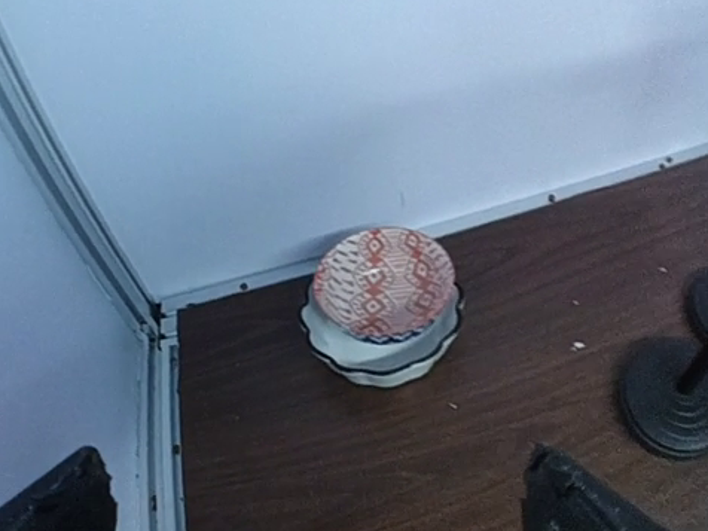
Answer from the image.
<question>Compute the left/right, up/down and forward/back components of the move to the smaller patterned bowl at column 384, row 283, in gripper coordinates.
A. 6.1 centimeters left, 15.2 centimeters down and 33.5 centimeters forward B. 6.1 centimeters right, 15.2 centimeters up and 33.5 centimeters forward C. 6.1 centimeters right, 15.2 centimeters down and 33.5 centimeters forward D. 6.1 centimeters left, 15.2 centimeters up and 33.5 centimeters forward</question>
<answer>C. 6.1 centimeters right, 15.2 centimeters down and 33.5 centimeters forward</answer>
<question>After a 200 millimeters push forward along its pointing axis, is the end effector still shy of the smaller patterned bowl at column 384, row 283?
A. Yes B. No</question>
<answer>A. Yes</answer>
